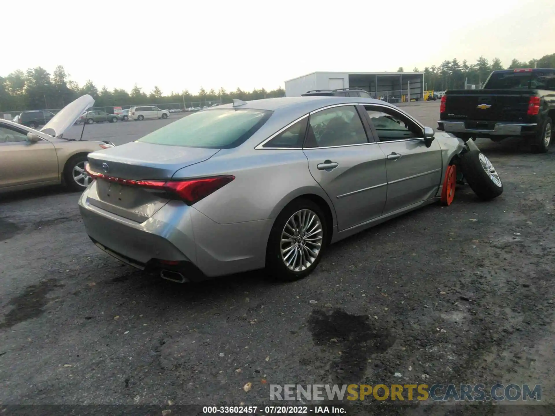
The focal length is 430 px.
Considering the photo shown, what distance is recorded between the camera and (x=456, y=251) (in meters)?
4.34

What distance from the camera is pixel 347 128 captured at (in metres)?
4.34

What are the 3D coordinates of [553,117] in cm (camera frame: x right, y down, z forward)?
(635, -208, 991)

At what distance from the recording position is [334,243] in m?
4.71

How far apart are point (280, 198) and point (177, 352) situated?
138cm

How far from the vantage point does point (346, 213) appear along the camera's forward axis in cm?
417

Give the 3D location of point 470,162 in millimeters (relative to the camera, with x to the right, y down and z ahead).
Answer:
(2571, -604, 5754)

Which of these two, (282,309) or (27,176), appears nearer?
(282,309)

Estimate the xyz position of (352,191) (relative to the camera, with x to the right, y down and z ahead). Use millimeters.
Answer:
(723, -155, 4156)

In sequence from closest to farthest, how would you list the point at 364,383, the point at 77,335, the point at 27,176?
the point at 364,383, the point at 77,335, the point at 27,176

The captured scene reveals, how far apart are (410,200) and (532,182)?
3.20m

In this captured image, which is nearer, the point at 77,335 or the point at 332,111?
the point at 77,335

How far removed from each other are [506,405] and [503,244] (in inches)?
98.9

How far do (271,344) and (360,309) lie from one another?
0.80 meters

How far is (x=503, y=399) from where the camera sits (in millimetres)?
2338

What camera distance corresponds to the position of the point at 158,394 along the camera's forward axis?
2424mm

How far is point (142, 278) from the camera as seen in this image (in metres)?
3.95

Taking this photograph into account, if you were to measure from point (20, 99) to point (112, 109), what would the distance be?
90.6ft

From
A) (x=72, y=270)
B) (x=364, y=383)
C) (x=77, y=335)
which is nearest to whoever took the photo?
(x=364, y=383)

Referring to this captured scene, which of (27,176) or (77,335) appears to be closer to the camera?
(77,335)

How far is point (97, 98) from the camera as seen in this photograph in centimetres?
7431

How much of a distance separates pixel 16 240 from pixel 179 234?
3.39 metres

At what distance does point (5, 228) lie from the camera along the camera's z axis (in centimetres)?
580
